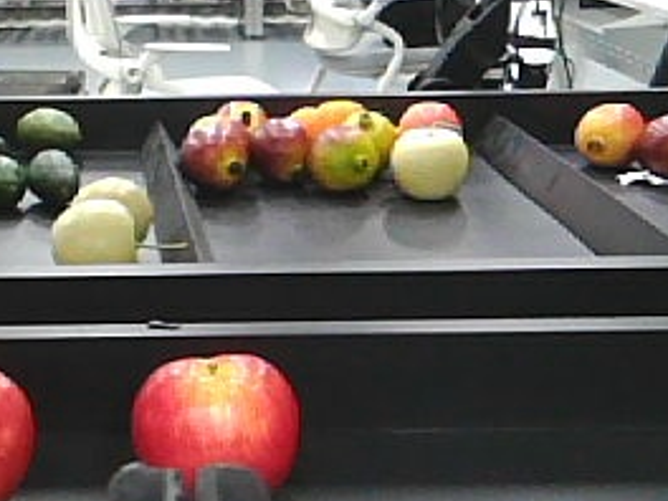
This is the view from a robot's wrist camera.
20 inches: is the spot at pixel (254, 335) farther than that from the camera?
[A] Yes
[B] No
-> A
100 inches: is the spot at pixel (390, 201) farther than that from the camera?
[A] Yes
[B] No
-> B
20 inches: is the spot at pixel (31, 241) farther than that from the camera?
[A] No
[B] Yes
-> B
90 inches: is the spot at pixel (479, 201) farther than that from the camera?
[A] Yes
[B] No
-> B
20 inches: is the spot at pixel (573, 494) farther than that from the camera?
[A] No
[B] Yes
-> B
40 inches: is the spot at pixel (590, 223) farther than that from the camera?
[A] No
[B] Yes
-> B
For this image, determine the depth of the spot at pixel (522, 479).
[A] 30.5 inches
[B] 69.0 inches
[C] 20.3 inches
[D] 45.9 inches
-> A
